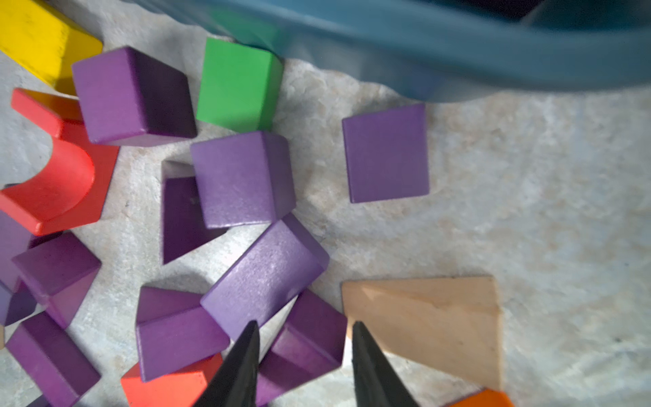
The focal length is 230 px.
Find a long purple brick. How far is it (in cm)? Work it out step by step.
Pixel: (285, 259)
Edge pixels: (216, 321), (311, 235)
Size in the image = √((311 - 216)² + (321 - 235)²) = 128 px
Real size ≈ 5.5 cm
Distance from the camera = focal length × real size / size in the image = 230 × 5.5 / 128 = 9.9 cm
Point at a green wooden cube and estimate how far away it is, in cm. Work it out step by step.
Pixel: (242, 71)
Edge pixels: (201, 80), (277, 96)
Size in the image = √((277 - 201)² + (96 - 80)²) = 78 px
Real size ≈ 3.0 cm
Distance from the camera = focal length × real size / size in the image = 230 × 3.0 / 78 = 8.8 cm
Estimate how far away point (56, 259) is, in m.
0.125
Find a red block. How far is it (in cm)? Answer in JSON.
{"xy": [57, 201], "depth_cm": 11.4}
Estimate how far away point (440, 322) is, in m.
0.096
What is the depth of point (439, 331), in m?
0.096
